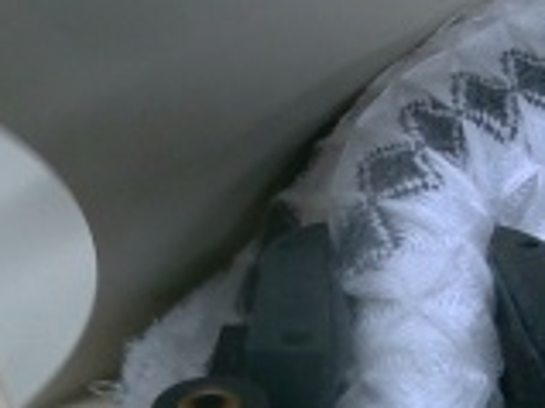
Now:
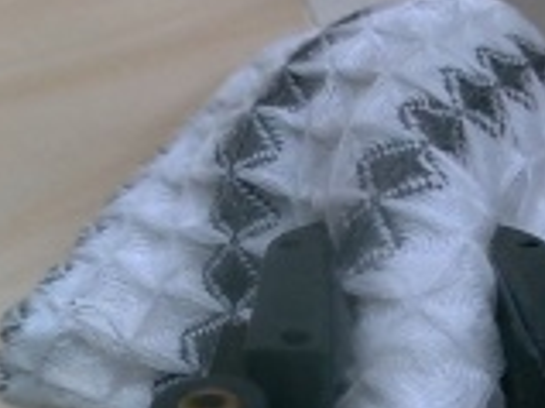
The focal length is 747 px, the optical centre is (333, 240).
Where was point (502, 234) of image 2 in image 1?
on the gripper
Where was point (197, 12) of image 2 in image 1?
out of view
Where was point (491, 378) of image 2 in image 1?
moved
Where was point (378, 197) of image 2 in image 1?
moved
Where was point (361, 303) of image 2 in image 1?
moved
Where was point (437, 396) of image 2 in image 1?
moved
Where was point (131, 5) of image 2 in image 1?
out of view
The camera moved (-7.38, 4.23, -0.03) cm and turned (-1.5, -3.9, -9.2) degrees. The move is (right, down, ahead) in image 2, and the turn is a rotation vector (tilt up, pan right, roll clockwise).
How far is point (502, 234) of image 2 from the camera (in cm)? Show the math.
Same point in image 1: it moves with the camera, so can't triangulate
Depth by eye ≈ 9.9 cm
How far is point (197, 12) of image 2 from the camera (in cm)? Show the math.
Same point in image 1: out of view, so can't triangulate
Depth by eye ≈ 17.9 cm
